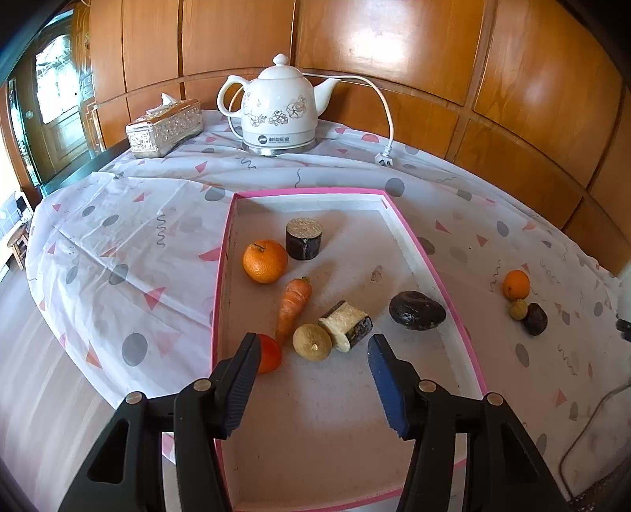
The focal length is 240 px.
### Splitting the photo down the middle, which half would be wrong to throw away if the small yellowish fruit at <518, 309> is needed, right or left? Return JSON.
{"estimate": "right"}

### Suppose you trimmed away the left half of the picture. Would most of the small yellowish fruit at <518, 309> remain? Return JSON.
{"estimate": "yes"}

